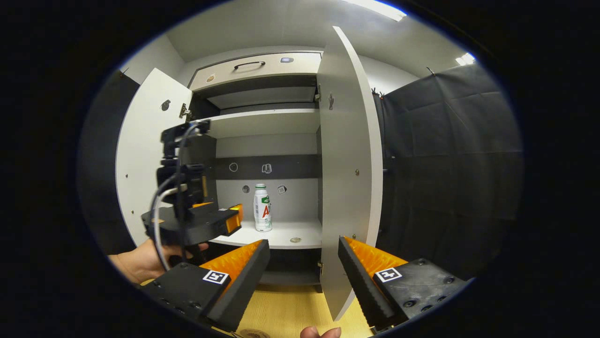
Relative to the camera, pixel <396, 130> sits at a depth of 36.8 inches.
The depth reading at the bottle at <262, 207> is 20.8 inches.
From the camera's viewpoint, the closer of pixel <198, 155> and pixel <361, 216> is pixel <361, 216>.
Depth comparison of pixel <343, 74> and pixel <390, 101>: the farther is pixel <390, 101>.
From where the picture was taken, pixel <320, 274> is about 17.2 inches away.
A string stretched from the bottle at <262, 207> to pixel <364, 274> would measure 19.6 inches.
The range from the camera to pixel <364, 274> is 2.7 inches.
